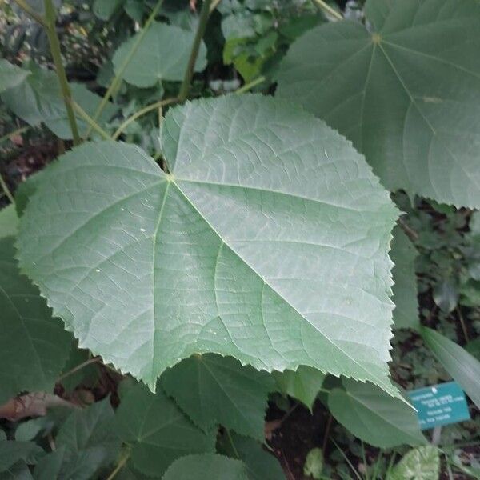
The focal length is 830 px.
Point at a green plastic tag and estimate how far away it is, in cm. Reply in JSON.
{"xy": [440, 405], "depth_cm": 146.8}
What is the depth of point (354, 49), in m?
1.072
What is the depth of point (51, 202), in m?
0.878
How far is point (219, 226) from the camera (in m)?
0.880
